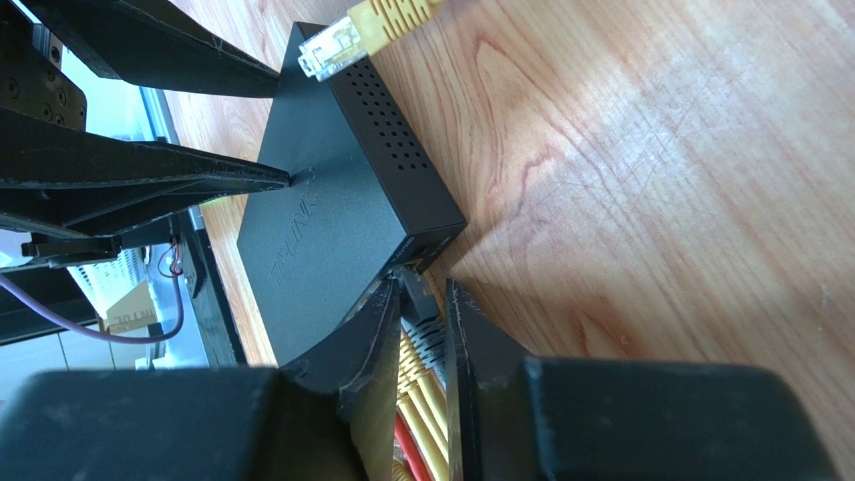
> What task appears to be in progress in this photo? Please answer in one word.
Cabling
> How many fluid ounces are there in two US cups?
Two US cups contain 16 US fluid ounces.
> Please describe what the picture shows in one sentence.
A black gripper holds a dark cable plug at a black network box on a wood-grain surface, while a second gripper touches the top of the box and a yellow cable with a clear plug lies nearby.
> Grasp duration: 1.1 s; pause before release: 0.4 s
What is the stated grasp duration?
1.1 s
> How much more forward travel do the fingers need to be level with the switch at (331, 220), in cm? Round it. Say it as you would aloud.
Three centimetres
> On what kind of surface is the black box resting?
A wood-grain tabletop
